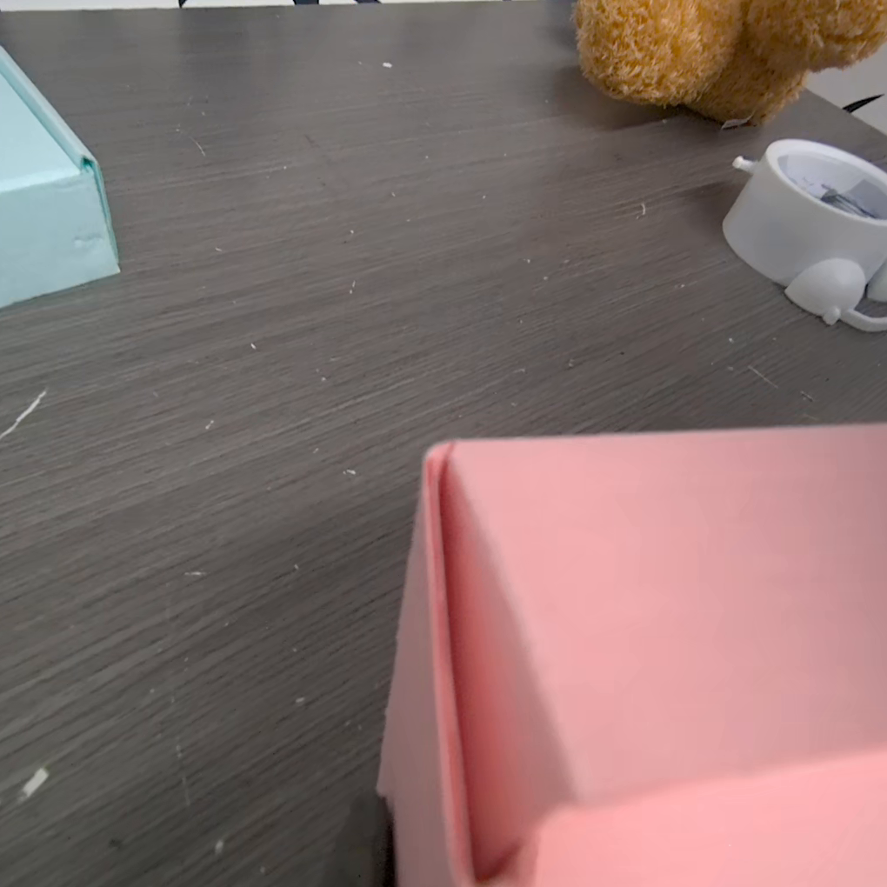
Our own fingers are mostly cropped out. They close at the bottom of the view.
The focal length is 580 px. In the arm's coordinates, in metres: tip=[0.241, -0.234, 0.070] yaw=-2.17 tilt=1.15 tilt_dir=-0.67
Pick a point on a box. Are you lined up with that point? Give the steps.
Box: at (823, 631)
Where the gripper would land if lowered vertically: (407, 834)
Gap right in the image ~ 0.032 m
Gap up in the image ~ 0.006 m
Image right, in the arm's axes = (cos(yaw), sin(yaw)) = (cos(-2.17), sin(-2.17)) = (-0.564, -0.826)
Image up, in the arm's axes = (-sin(yaw), cos(yaw)) = (0.826, -0.564)
Move = gap right * image right + gap up * image up = 0.032 * (-0.564, -0.826) + 0.006 * (0.826, -0.564) = (-0.013, -0.030) m
New position = tip + move = (0.241, -0.234) + (-0.013, -0.030) = (0.228, -0.264) m
Distance to move = sqrt((-0.013)**2 + (-0.030)**2) = 0.033 m
Lined up (within 0.02 m)? 0.033 >= 0.02, so no
